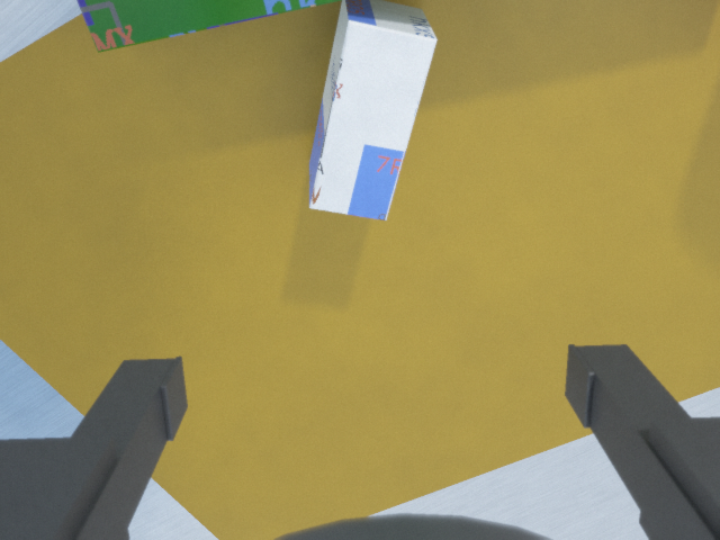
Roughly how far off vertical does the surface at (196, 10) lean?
90 deg

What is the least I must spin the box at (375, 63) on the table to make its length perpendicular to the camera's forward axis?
77 deg

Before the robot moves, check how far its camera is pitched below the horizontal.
55 deg

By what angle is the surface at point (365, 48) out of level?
0 deg

